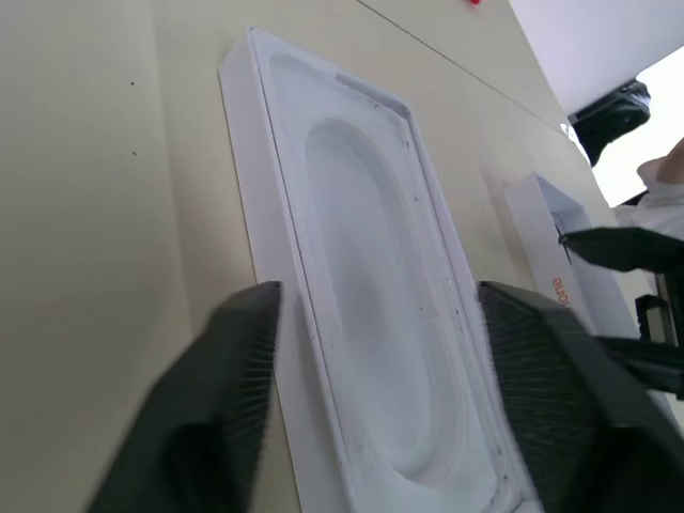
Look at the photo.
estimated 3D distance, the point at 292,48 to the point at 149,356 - 117 mm
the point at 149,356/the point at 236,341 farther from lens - The point at 149,356
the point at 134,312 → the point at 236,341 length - 48 mm
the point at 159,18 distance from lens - 151 mm
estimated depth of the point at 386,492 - 107 mm
